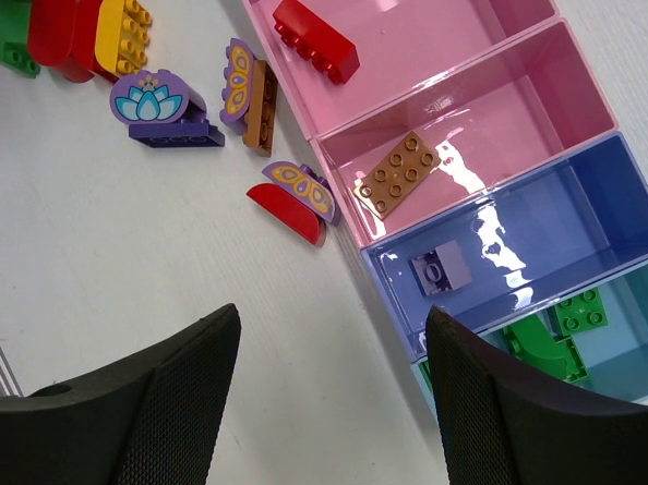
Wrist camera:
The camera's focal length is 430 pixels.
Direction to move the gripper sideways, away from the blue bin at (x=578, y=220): left.
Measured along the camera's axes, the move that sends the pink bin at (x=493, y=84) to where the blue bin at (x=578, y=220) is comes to 6cm to the right, 10cm down and 1cm forward.
